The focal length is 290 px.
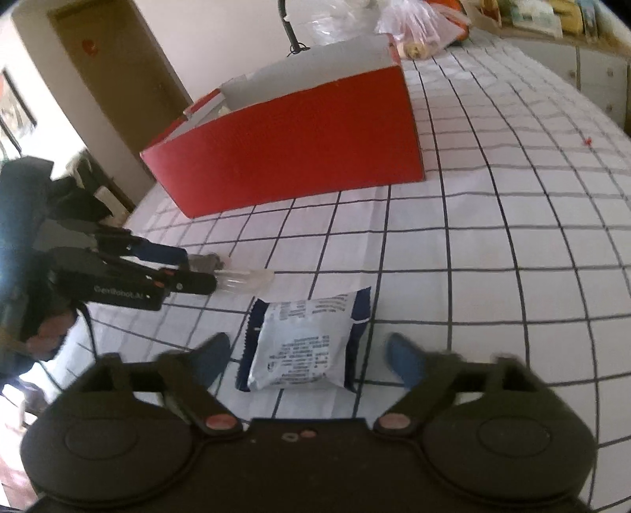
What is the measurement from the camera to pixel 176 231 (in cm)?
33.5

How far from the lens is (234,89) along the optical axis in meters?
0.378

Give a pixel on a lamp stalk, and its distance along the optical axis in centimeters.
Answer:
(290,28), 73.6 centimeters

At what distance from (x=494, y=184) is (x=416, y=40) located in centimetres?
48.2

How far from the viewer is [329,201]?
0.258 m

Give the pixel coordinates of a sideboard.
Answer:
[592,59]

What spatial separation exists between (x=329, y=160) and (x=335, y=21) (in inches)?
24.18

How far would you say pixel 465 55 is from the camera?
1.415 ft

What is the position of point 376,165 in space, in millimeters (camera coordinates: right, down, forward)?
(54, -85, 229)

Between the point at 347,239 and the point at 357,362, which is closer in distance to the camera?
the point at 357,362

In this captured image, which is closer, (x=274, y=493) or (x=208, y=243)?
(x=274, y=493)

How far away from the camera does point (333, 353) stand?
0.140m

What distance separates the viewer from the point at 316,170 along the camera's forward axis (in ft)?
0.806

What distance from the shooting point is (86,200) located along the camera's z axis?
1.364m

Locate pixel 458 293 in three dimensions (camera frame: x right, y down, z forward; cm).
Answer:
(8.9, 1.5, 16.1)

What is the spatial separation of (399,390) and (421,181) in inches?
6.87

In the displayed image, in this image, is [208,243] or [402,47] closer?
[208,243]

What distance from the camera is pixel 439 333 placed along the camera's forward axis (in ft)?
0.495

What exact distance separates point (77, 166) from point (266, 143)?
1.998 m
